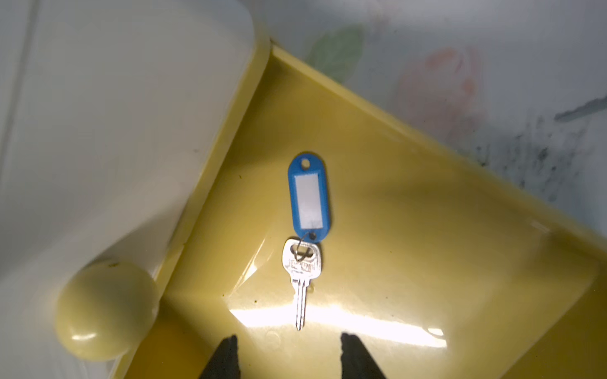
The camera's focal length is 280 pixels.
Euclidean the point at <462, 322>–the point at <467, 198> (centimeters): 6
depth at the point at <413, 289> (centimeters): 16
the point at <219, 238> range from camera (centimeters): 19
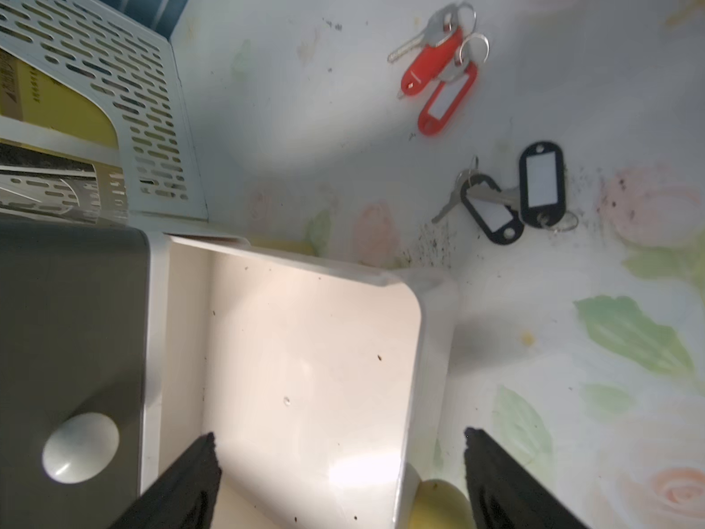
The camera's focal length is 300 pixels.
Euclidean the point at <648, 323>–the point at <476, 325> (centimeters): 8
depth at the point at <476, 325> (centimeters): 21
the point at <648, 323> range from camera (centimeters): 17
